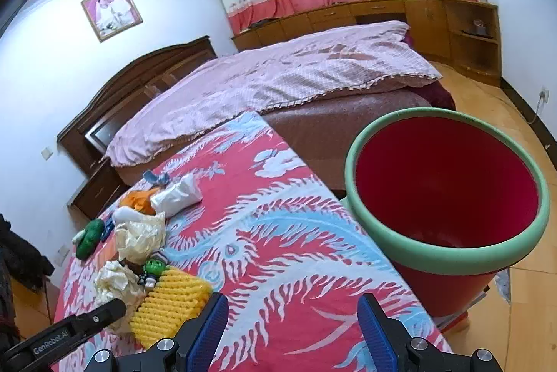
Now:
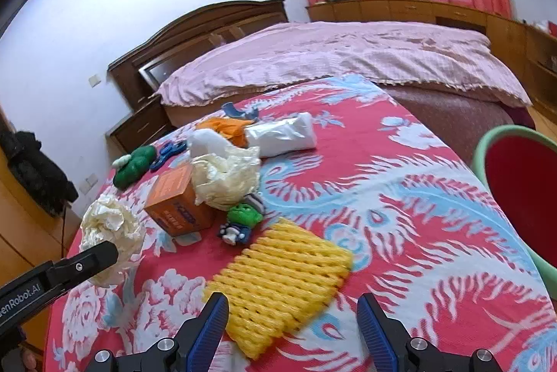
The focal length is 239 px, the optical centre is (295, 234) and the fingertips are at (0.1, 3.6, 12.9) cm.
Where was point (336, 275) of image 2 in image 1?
[196, 299]
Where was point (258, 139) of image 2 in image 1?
[159, 205]
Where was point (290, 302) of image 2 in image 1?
[172, 322]
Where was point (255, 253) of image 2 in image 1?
[155, 294]
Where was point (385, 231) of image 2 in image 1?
[235, 259]
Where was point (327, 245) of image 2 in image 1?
[193, 279]
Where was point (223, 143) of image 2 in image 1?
[136, 215]
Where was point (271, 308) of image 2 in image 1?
[162, 327]
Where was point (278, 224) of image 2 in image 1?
[166, 271]
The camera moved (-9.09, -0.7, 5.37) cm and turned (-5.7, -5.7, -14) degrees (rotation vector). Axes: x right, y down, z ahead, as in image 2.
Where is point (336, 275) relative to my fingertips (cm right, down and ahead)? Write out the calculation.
Same point in image 1: (196, 299)
Lens distortion: too large to triangulate
Depth ≈ 13.0 cm
Right of the camera = (x - centre x) * depth / focal length = (336 - 295) * 13.0 / 239 = 2.2 cm
Down from the camera = (y - centre y) * depth / focal length = (275 - 234) * 13.0 / 239 = 2.2 cm
Offset = (right, down, depth) - fingertips = (2.2, 2.2, 13.0) - (0.1, 3.6, 12.9) = (2.1, -1.4, 0.1) cm
If I closed now, would that point be between the fingertips? maybe
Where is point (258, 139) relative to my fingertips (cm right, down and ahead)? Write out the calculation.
Same point in image 1: (159, 205)
Lens distortion: too large to triangulate
Depth ≈ 21.7 cm
Right of the camera ≈ -3.6 cm
Down from the camera ≈ -9.3 cm
Offset = (right, down, depth) - fingertips = (-3.6, -9.3, 21.7) - (0.1, 3.6, 12.9) = (-3.7, -12.9, 8.8) cm
If I closed now, would that point be between the fingertips? no
